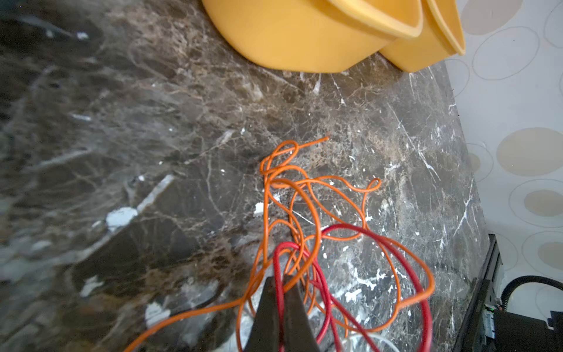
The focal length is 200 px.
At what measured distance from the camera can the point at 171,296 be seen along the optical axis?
82 mm

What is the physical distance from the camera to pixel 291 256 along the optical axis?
0.386 feet

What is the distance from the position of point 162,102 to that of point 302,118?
0.300 feet

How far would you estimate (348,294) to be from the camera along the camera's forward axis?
0.15m

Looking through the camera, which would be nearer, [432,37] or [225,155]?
[225,155]

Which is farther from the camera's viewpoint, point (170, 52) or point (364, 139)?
point (364, 139)

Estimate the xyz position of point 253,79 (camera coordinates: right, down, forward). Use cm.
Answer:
(-1.6, -5.8, 12.7)

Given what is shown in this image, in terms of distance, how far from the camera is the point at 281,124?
135mm

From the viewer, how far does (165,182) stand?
8.8cm

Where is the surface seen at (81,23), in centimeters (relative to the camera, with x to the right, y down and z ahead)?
(-8.0, -5.8, 8.0)

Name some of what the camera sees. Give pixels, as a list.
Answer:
- red cable [350,226]

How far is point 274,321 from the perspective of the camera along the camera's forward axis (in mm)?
67

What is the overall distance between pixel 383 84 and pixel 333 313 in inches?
9.63

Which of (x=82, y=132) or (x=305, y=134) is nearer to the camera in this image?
(x=82, y=132)

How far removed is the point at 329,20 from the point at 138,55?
0.09m

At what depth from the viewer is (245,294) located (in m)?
0.10

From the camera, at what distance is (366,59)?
0.755ft

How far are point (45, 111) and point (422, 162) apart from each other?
14.08 inches
